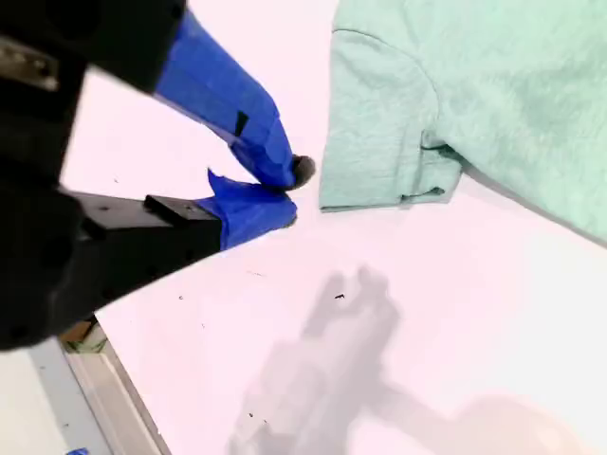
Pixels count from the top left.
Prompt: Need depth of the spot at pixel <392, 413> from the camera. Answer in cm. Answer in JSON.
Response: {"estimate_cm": 16.3}

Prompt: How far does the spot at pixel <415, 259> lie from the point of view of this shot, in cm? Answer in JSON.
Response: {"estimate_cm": 17.5}

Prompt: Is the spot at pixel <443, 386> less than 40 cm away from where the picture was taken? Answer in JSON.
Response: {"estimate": true}

